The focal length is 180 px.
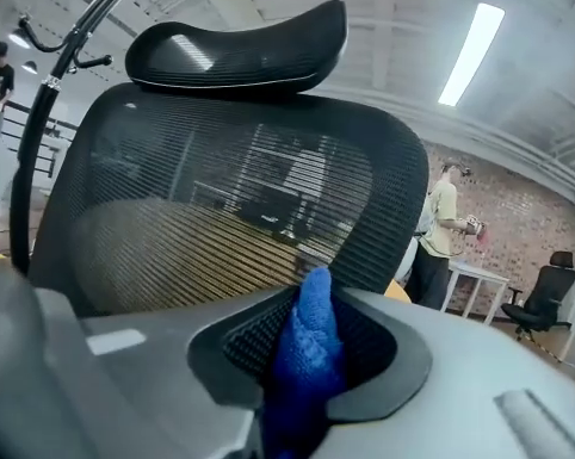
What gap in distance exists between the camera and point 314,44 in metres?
0.112

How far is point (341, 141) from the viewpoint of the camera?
125 mm

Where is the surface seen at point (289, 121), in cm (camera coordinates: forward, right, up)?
(13.8, 0.0, 9.3)

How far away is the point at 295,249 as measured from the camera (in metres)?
0.126

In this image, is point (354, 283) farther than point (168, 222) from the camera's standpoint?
No

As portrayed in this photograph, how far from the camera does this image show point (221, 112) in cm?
15.3

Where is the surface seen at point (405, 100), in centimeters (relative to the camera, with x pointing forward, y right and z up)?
(164.7, 149.9, 163.0)

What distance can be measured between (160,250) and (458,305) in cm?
323.4

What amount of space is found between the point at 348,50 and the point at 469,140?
2.167 metres

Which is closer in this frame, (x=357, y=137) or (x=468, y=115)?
(x=357, y=137)

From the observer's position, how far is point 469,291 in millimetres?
1790

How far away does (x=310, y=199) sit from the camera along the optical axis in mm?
127

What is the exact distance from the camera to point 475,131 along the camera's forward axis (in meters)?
1.387

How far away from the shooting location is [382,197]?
0.115m

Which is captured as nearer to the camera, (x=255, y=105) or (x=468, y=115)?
(x=255, y=105)

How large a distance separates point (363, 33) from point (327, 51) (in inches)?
93.76

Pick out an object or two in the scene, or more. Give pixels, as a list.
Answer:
- blue cloth (309, 342)

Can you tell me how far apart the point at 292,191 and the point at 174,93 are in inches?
8.38
